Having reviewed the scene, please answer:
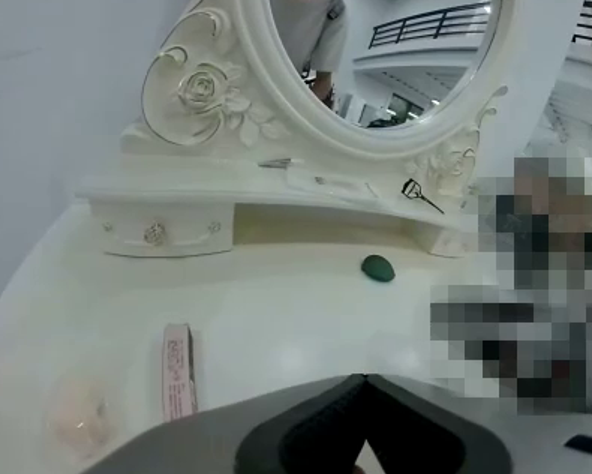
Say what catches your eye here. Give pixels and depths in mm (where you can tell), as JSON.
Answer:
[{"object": "oval mirror", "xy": [378, 5]}, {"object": "long narrow box", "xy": [179, 371], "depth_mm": 150}]

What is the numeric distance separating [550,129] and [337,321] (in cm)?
492.6

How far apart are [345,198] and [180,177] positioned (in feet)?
0.688

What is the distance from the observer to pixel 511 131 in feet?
1.350

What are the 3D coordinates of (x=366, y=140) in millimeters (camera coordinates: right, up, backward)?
(113, 170, -366)

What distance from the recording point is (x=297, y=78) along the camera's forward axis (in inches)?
11.78

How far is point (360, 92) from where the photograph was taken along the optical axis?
5.158 m

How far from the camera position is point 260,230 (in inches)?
14.75

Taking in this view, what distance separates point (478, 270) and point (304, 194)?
0.443 m

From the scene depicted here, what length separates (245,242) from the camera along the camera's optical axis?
0.340m

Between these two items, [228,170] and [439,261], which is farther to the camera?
[439,261]

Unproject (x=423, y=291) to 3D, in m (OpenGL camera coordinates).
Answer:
(0.198, -0.085, -0.310)

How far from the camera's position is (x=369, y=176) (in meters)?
0.409

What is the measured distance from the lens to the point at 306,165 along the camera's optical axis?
1.247 feet

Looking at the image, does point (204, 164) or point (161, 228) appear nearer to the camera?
point (161, 228)

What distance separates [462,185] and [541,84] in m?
0.445

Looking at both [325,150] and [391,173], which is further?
[391,173]

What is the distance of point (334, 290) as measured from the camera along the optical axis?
283mm
